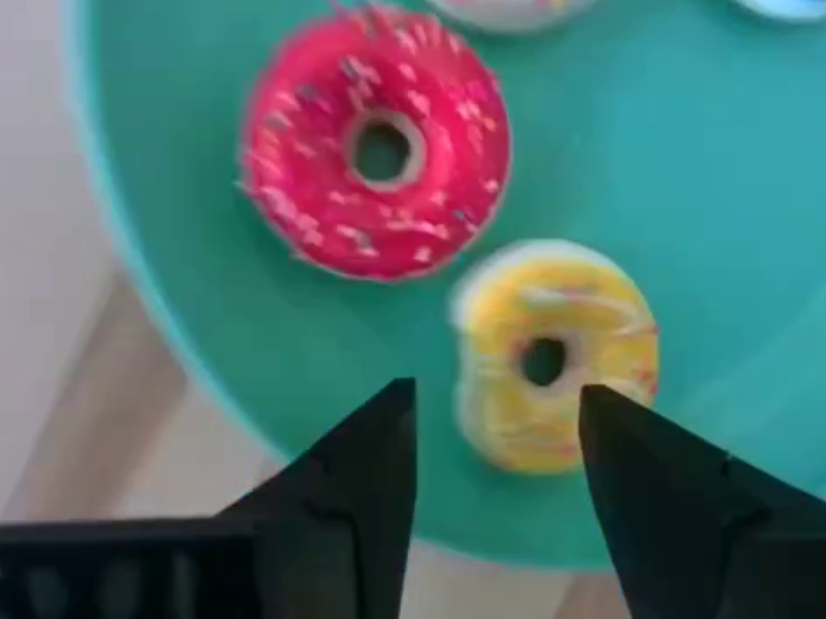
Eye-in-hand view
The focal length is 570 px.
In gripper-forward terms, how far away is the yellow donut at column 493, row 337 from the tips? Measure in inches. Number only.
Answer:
0.7
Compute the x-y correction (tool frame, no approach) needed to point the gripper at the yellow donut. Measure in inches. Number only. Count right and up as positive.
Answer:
(-0.1, +0.3)
